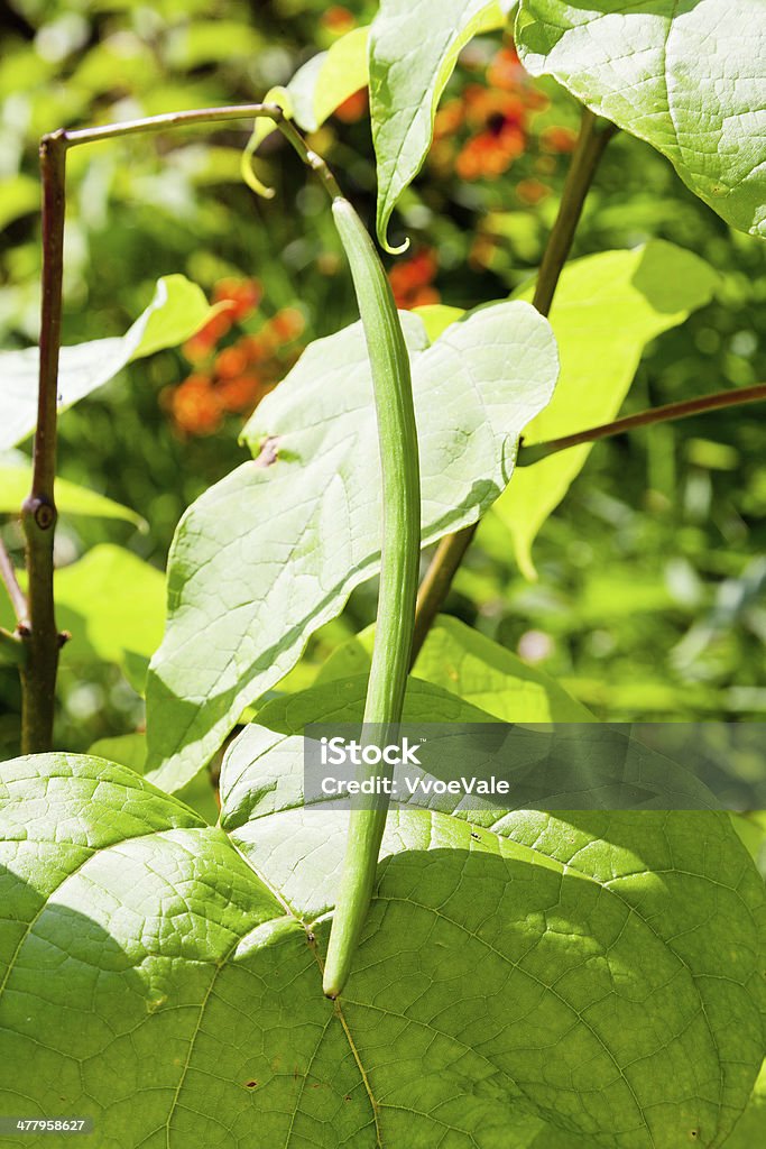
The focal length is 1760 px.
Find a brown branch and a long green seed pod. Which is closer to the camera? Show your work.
Brown branch: pixel (46, 421), depth ≈ 72.1 cm
Long green seed pod: pixel (393, 570), depth ≈ 54.4 cm
Compare the depths: 54.4 < 72.1
Closer to the camera: long green seed pod
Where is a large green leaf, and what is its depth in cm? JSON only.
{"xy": [326, 511], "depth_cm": 67.1}
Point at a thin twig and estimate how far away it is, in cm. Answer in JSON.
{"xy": [541, 301], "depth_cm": 77.1}
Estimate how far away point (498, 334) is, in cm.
69.1
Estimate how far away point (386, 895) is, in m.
0.593
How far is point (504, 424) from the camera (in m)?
0.648
